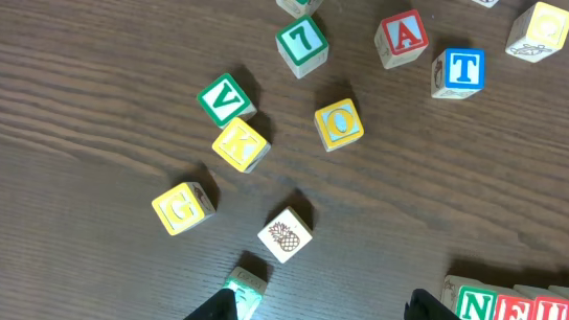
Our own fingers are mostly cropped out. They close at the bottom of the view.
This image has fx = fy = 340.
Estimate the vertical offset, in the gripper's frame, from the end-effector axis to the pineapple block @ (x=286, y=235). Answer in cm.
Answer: The gripper should go 7.0 cm down.
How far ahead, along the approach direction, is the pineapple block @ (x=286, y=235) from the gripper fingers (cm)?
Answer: 14.0 cm more.
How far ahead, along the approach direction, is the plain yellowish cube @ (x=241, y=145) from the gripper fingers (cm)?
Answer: 16.8 cm more.
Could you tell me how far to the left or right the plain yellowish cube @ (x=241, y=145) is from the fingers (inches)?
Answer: Looks like 2.2 in to the left.
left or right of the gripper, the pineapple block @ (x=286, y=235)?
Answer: The answer is left.
